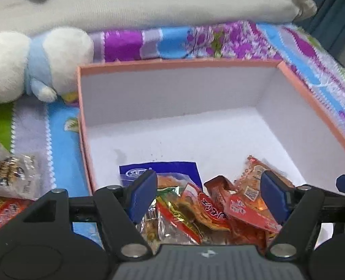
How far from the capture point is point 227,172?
0.376 metres

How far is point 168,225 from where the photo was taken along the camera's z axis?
0.254m

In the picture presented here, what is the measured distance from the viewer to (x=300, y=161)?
1.293ft

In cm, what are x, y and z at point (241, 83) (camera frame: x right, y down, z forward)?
(11.5, -9.5, 40.6)

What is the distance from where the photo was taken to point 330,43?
186.1cm

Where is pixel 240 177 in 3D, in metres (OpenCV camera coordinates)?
(0.102, 0.057, 0.374)

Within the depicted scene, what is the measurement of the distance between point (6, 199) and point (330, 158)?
1.522 ft

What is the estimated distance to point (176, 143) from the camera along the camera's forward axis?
0.388 meters

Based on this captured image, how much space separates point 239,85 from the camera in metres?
0.408

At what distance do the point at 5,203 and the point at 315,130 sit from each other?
462mm

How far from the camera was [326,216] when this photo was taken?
3.35 inches

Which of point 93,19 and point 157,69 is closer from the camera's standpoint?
point 157,69

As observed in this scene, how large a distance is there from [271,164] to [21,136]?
1.299ft

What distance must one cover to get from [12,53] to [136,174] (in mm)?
250

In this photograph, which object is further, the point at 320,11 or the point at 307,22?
the point at 307,22

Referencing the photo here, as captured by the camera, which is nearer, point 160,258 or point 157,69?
point 160,258

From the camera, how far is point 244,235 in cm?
27.6

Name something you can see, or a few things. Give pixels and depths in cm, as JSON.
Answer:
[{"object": "pink-rimmed box", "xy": [183, 63], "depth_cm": 33.0}]
